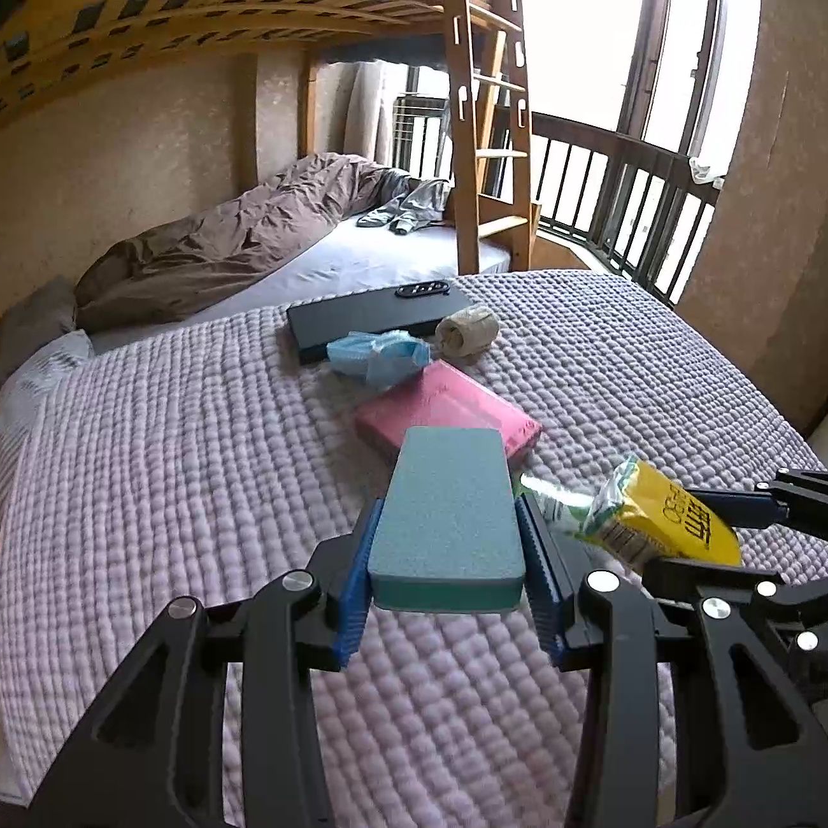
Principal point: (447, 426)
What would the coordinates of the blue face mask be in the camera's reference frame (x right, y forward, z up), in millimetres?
(-38, 239, 35)
